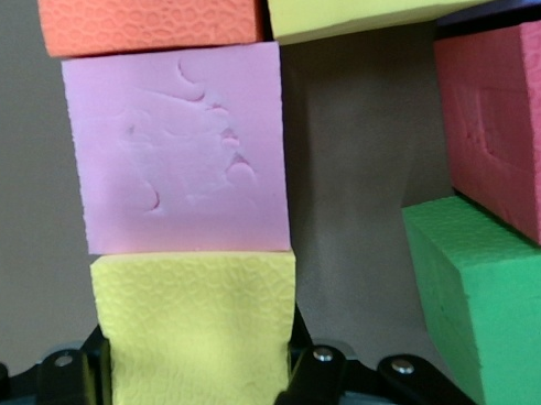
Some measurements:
If a tool must reach the yellow block at (197, 323) from the side facing the green block at (500, 296), is that left or right, from the camera's view?
right
Which side edge, left or right, could the green block at (500, 296) reach with the shorter sideways trip?
right
To put the pink block at (180, 152) dead centre, is aiming the camera a bit more to the left the correct fix?
yes
